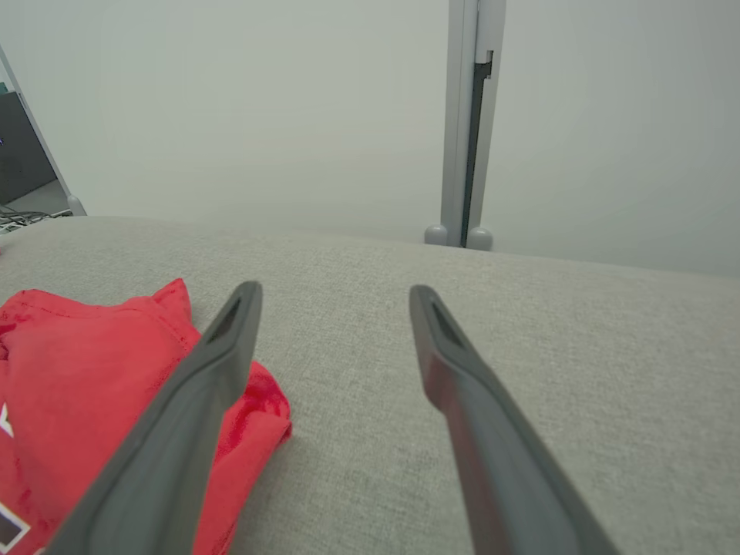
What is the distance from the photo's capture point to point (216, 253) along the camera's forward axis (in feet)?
1.220

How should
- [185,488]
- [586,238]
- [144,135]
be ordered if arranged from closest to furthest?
[185,488]
[586,238]
[144,135]

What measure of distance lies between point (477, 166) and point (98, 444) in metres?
0.563

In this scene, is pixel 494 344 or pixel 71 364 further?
pixel 494 344

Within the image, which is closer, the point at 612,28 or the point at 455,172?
the point at 612,28

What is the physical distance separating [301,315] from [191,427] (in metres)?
0.212

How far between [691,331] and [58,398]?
356 mm

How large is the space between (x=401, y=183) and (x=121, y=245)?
41.8 centimetres

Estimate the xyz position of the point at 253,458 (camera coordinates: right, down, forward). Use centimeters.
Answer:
(-4.7, 7.4, 15.1)

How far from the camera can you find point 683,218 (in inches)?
20.76

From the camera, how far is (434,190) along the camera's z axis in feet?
2.027

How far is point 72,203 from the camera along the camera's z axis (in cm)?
93.2

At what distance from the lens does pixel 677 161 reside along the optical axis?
493 mm

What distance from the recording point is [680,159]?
49.1cm

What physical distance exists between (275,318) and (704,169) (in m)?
0.557

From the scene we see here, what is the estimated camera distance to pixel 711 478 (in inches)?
6.76

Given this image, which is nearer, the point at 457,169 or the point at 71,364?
the point at 71,364

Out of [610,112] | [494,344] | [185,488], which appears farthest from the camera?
[610,112]

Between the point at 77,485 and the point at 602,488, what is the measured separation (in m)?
0.218

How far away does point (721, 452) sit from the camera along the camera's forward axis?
181 mm

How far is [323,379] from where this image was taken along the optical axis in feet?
0.735

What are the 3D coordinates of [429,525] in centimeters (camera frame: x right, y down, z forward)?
(2.5, 10.4, 15.9)

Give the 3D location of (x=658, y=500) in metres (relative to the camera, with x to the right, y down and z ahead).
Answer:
(0.123, 0.095, 0.165)
